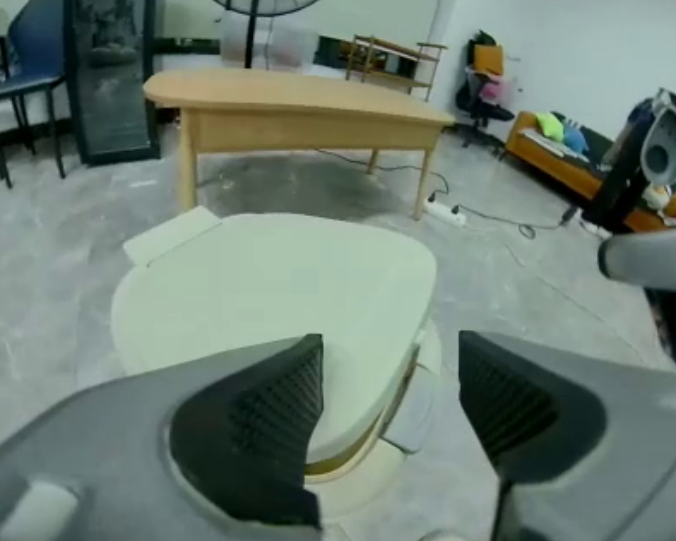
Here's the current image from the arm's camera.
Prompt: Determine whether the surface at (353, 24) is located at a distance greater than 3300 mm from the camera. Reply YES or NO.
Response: NO

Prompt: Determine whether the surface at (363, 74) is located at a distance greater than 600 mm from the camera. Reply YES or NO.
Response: YES

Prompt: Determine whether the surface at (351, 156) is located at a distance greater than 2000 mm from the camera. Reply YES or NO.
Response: NO

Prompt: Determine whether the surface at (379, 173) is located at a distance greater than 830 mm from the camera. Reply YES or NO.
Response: YES

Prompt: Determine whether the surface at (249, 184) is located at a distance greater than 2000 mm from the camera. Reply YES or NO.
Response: NO

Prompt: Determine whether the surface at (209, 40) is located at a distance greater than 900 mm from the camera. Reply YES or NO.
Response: YES

